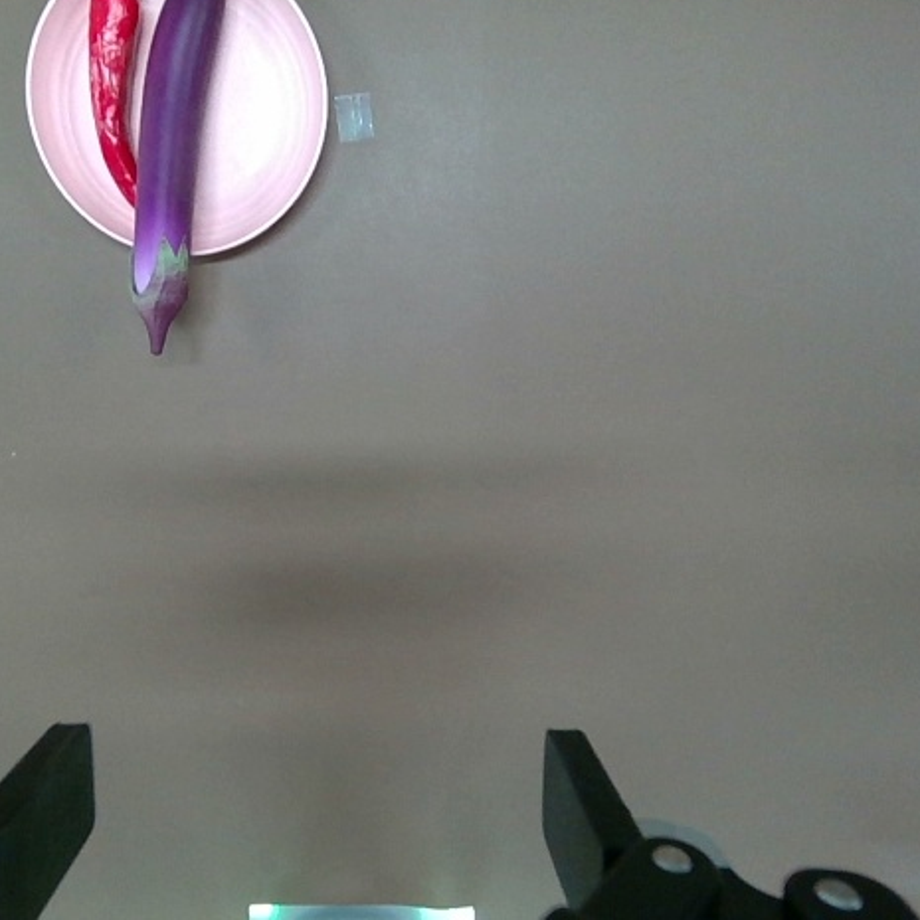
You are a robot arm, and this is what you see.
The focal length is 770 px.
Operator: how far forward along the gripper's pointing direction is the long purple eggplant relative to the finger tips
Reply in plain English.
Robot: Looking down the gripper's axis, the fingertips are behind the long purple eggplant by 13.4 inches.
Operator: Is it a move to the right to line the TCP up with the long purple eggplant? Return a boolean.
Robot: False
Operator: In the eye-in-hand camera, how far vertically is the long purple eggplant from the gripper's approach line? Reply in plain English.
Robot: The up/down move of the end effector in its own frame that lines it up with the long purple eggplant is 9.4 inches up.
